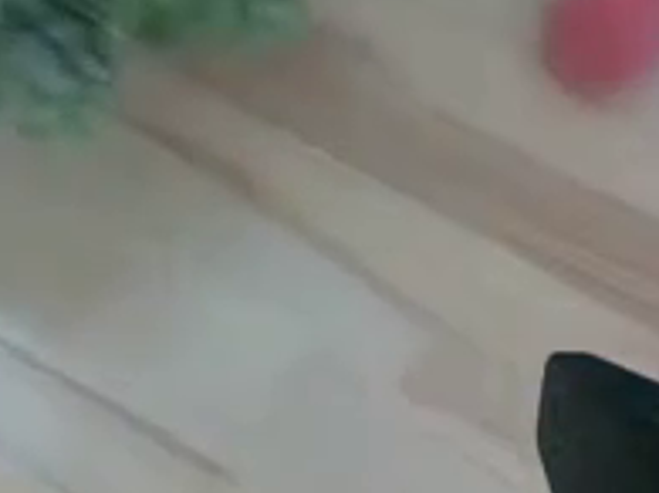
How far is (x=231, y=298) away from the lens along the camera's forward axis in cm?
25.4

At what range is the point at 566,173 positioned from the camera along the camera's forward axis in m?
0.284

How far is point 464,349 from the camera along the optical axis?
0.864 ft

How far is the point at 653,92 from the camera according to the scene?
29.7 centimetres

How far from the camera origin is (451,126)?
281 mm

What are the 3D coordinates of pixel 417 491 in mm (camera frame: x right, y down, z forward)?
(18, 54, 251)

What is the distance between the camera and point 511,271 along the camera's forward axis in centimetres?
27.2

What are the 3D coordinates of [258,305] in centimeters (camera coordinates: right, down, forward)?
(-1.7, 1.4, 25.5)

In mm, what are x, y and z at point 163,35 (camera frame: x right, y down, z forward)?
(-27, -34, 172)

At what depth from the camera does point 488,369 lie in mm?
263

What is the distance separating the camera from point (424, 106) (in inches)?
11.06

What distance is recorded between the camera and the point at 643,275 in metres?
0.280

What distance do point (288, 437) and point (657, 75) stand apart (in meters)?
0.136

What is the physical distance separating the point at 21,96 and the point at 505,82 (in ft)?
0.494
